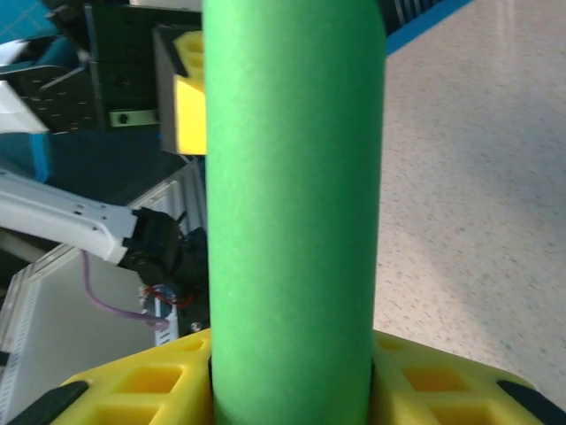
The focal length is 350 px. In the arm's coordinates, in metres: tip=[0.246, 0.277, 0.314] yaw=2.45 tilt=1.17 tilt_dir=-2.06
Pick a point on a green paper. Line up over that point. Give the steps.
Green paper: pixel (295, 66)
Where the gripper would land: (289, 344)
Error right in the image ≈ 0.031 m
Error up in the image ≈ 0.019 m
Image right, in the arm's axes = (cos(yaw), sin(yaw)) = (cos(2.45), sin(2.45)) = (-0.770, 0.638)
Image up, in the arm's axes = (-sin(yaw), cos(yaw)) = (-0.638, -0.770)
Move = error right × image right + error up × image up = 0.031 × (-0.770, 0.638) + 0.019 × (-0.638, -0.770) = (-0.036, 0.005) m
Target = tip + move = (0.246, 0.277) + (-0.036, 0.005) = (0.210, 0.282) m
Length of the move = √((-0.036)² + 0.005²) = 0.036 m
Lined up to begin with (within 0.02 m)? 0.036 ≥ 0.02, so no
